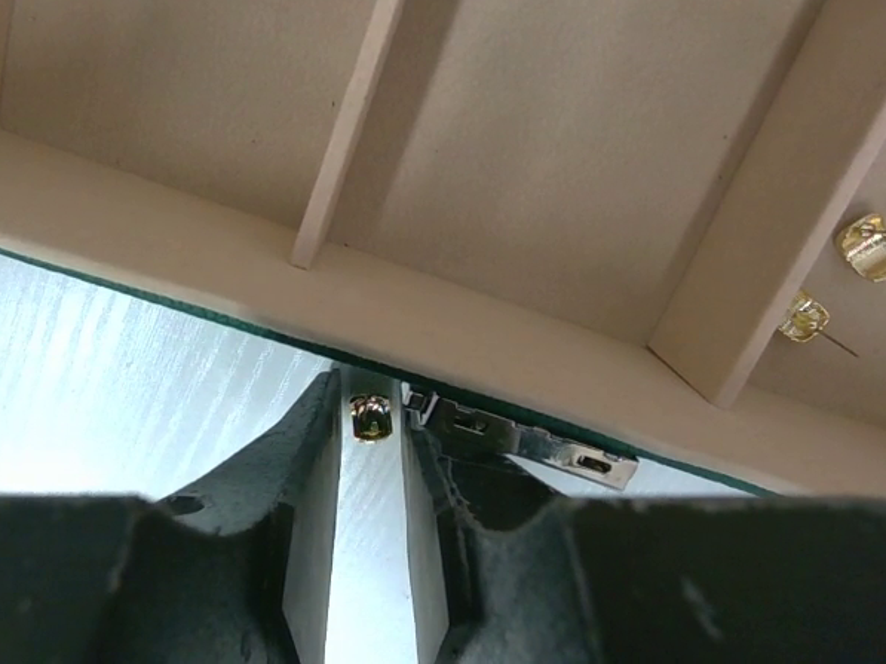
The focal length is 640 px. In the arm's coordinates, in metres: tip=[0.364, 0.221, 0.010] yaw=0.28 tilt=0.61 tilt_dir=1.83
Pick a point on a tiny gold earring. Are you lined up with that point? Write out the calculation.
Tiny gold earring: at (870, 248)
Going straight down, the gripper lands at: (368, 382)
Offset right in the picture ≈ 0.107 m
Offset up in the picture ≈ 0.033 m
Picture right, in the arm's axes = (cos(yaw), sin(yaw)) = (cos(0.28), sin(0.28)) = (0.961, 0.276)
Picture up, in the arm's axes = (-sin(yaw), cos(yaw)) = (-0.276, 0.961)
Move = offset right × picture right + offset up × picture up = 0.107 × (0.961, 0.276) + 0.033 × (-0.276, 0.961) = (0.094, 0.061) m
New position = tip + move = (0.364, 0.221) + (0.094, 0.061) = (0.458, 0.282) m
Length of the move = √(0.094² + 0.061²) = 0.112 m
Lined up (within 0.02 m)? 0.112 ≥ 0.02, so no
